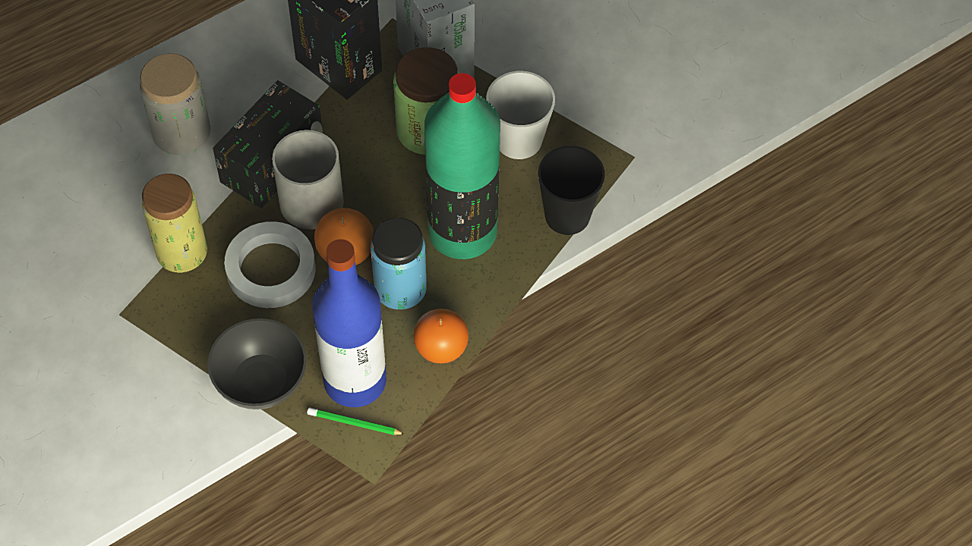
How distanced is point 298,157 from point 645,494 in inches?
44.21

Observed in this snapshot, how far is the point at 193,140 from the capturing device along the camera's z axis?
2.341 meters

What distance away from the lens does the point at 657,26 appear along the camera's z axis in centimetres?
247.7

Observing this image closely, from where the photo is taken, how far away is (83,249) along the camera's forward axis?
2.291m

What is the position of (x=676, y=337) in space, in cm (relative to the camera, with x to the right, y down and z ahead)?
(34.5, 11.6, 330.7)

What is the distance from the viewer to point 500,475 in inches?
124.66

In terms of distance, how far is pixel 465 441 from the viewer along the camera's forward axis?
10.493 feet

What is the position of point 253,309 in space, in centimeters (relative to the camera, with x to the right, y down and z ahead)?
(-28.6, 4.4, 225.1)

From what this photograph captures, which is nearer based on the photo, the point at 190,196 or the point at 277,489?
the point at 190,196

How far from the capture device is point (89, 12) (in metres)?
3.664

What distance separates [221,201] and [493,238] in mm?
352

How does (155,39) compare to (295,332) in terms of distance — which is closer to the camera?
(295,332)

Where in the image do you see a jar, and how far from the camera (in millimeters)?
(419, 92), 2258 millimeters

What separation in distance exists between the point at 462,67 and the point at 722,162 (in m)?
0.359

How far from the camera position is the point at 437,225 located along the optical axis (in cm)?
224.3

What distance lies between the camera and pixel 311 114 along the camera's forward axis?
2303 mm

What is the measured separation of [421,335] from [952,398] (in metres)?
1.413

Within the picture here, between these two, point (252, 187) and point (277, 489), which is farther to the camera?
point (277, 489)
